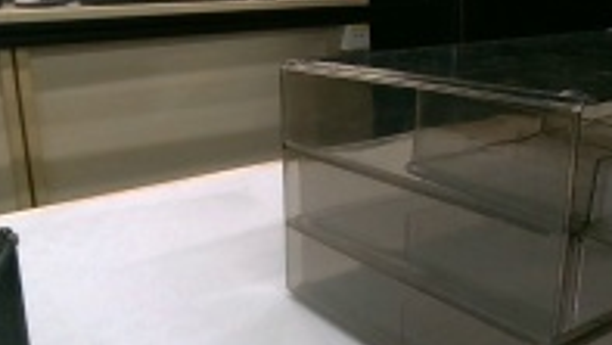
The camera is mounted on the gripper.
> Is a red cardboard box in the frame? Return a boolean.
false
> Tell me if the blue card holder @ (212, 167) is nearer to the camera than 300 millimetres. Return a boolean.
no blue card holder in this image
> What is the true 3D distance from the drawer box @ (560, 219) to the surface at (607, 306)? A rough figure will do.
40 millimetres
